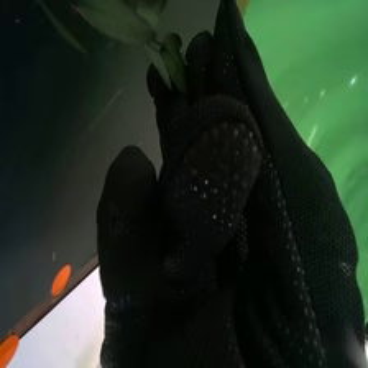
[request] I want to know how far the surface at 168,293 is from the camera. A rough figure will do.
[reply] 6 centimeters
